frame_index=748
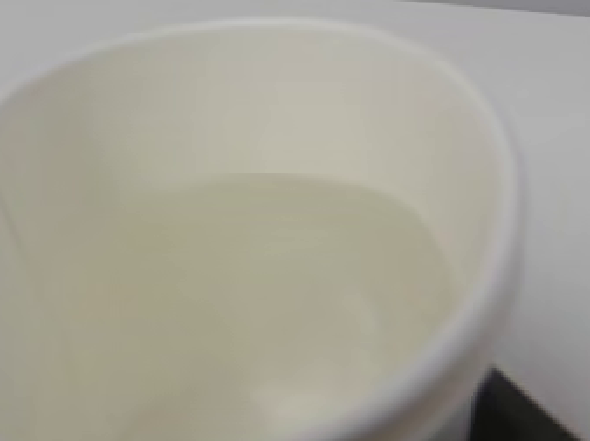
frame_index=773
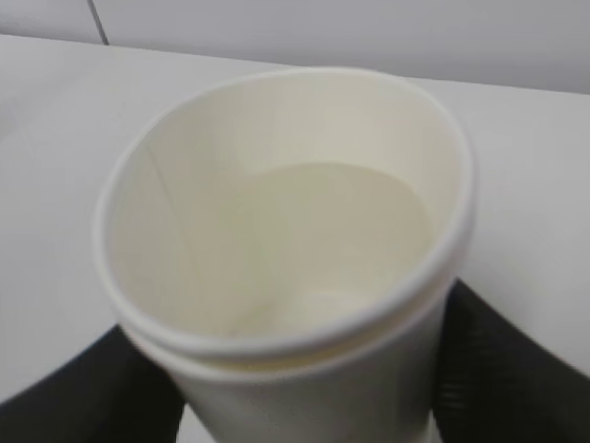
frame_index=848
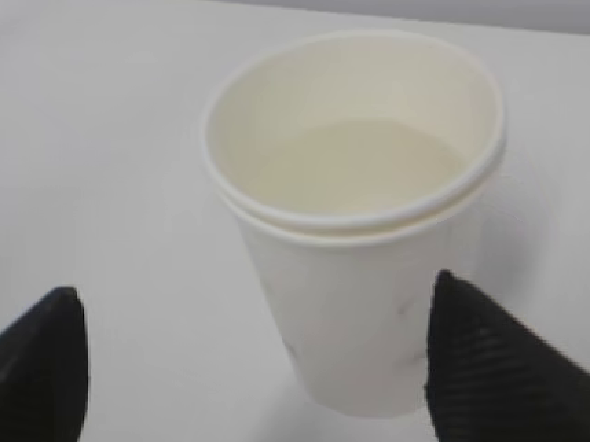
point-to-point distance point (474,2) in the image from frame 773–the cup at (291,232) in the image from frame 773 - 19.5 centimeters
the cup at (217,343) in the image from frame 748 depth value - 14.5 centimeters
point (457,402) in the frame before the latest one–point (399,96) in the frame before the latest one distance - 6.0 centimeters
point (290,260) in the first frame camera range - 13.6 centimeters
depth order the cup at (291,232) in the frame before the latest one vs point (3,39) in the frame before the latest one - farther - point (3,39) in the frame before the latest one
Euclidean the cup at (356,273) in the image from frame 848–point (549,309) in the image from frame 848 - 9.8 centimeters
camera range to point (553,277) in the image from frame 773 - 17.3 centimeters
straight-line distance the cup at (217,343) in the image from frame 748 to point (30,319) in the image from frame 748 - 3.8 centimeters
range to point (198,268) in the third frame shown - 25.1 centimeters
